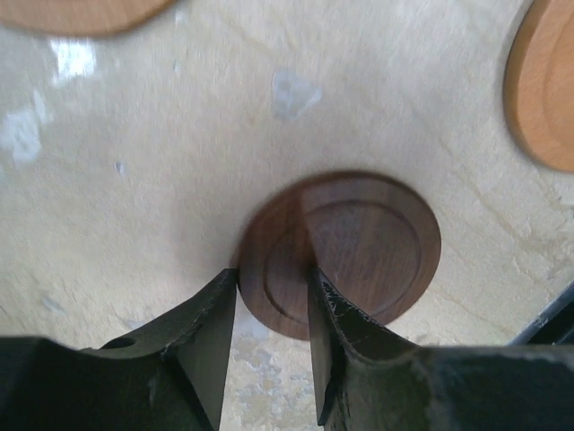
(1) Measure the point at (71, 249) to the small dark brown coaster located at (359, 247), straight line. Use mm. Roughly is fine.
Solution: ~117 millimeters
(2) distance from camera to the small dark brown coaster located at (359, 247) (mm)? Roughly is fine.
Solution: ~149 millimeters
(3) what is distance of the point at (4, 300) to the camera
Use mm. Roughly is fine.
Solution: ~145 millimeters
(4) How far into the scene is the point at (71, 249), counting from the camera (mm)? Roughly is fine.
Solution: ~137 millimeters
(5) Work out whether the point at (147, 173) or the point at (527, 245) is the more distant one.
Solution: The point at (527, 245)
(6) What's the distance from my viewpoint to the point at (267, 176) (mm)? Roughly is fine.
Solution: ~132 millimeters
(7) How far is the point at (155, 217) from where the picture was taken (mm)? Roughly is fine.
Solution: ~135 millimeters
